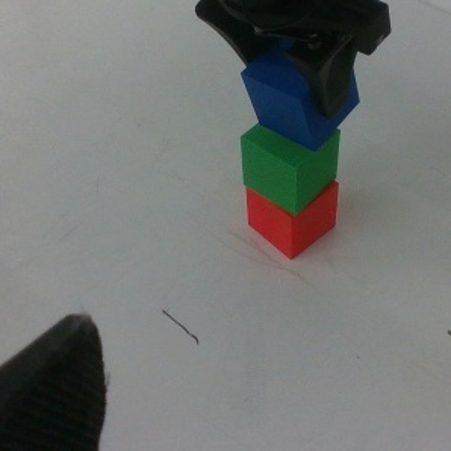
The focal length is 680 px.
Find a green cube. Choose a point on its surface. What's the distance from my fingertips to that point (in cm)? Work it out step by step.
Where the fingertips would meet: pixel (313, 359), depth ≈ 11.9 cm
Green cube: pixel (286, 171), depth ≈ 45.4 cm
Forward = object depth − fingertip depth = 45.4 − 11.9 = 33.5 cm
Right of the fingertips ≈ 0.1 cm
Down from the fingertips ≈ -3.5 cm
Total distance = √(forward² + right² + down²) = √(33.5² + 0.1² + (-3.5)²) = 33.7 cm
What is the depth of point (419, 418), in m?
0.442
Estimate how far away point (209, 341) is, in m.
0.477
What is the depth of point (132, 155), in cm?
59.4
